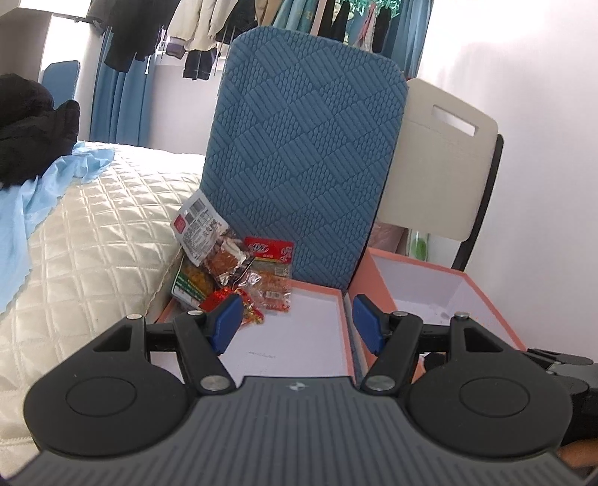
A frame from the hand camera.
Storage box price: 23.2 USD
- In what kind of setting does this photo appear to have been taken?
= A bedroom
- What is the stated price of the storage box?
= The stated price of the storage box is 23.2 USD.
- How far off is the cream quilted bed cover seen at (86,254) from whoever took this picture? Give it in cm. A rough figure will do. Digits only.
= 30
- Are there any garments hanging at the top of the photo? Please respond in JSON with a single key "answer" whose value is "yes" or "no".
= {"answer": "yes"}
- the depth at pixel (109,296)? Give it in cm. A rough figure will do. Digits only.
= 28
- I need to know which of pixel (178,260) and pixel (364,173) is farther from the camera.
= pixel (364,173)
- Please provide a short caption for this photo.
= Snack packets by a blue textured chair back
